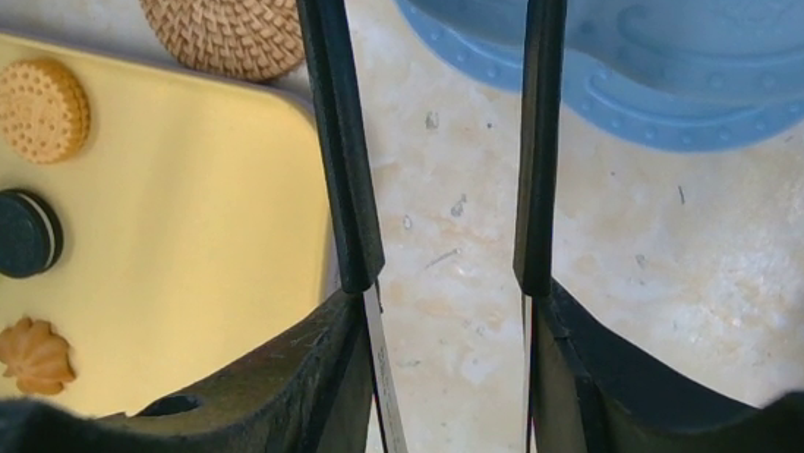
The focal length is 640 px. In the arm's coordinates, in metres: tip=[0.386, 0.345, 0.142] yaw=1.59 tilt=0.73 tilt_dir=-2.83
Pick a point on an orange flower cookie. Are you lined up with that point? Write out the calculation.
Orange flower cookie: at (34, 351)
Spot straight below the gripper: (530, 194)
Gap right in the picture ≈ -0.261 m
Gap up in the picture ≈ -0.097 m
Picture right, in the arm's axes = (cos(yaw), sin(yaw)) = (cos(1.59), sin(1.59)) = (-0.019, 1.000)
Picture up, in the arm's axes = (-sin(yaw), cos(yaw)) = (-1.000, -0.019)
Move = gap right * picture right + gap up * picture up = -0.261 * (-0.019, 1.000) + (-0.097) * (-1.000, -0.019) = (0.102, -0.259) m
Goal = tip + move = (0.386, 0.345) + (0.102, -0.259) = (0.488, 0.086) m
Length of the move = sqrt(0.102^2 + (-0.259)^2) = 0.278 m
Lined up (within 0.02 m)? 0.278 >= 0.02, so no
